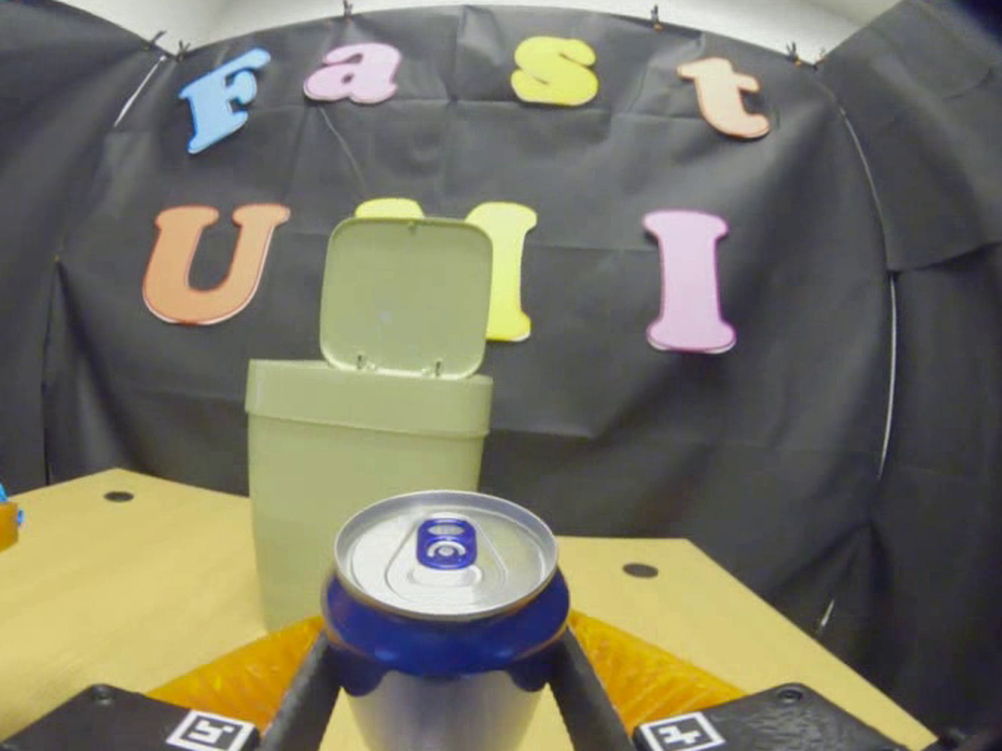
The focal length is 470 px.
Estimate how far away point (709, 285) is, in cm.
73.5
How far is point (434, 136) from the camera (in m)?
0.85
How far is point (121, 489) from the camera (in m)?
0.74
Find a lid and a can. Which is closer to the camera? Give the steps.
Lid: pixel (409, 264), depth ≈ 52.0 cm
Can: pixel (441, 596), depth ≈ 9.5 cm
Depths: 9.5 < 52.0
Answer: can
